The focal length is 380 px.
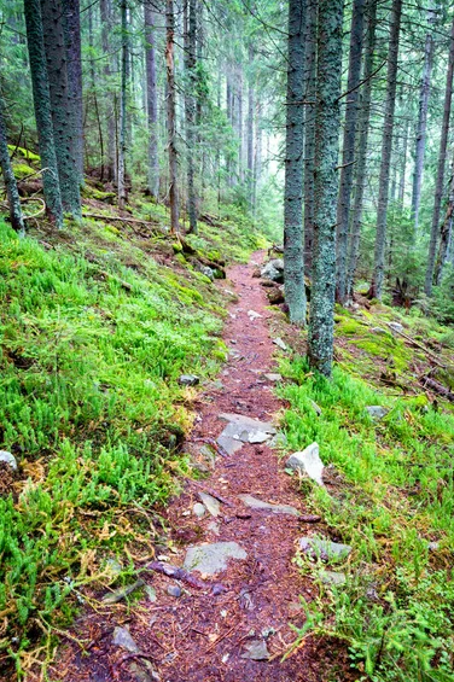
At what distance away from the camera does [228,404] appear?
5247 millimetres

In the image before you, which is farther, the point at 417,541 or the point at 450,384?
the point at 450,384

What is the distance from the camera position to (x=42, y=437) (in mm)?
3186

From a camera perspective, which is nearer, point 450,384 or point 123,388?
point 123,388

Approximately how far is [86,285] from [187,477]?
3884mm

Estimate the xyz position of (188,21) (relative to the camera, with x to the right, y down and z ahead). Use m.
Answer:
(-1.33, -11.17, 13.44)

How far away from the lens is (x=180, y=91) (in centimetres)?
1093

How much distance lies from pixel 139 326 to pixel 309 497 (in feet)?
11.3

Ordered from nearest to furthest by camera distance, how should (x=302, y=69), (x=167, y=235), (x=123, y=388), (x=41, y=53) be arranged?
1. (x=123, y=388)
2. (x=41, y=53)
3. (x=302, y=69)
4. (x=167, y=235)

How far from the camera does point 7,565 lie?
2.19 m

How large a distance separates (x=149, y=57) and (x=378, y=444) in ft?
68.7

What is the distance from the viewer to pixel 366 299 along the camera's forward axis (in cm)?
1539

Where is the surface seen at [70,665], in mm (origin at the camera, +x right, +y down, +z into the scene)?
(-806, 1675, 1915)

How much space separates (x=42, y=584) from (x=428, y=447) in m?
4.75

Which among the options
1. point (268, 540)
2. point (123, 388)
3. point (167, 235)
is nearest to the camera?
point (268, 540)

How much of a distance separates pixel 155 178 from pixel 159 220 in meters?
5.04

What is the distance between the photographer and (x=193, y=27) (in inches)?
513

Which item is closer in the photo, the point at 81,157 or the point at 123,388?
the point at 123,388

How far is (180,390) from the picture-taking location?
483 centimetres

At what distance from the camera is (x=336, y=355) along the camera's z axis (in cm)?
828

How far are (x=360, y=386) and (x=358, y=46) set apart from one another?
977 centimetres

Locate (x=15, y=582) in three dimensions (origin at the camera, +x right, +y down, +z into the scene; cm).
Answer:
(-122, 139, 214)

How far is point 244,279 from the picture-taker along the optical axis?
48.5ft
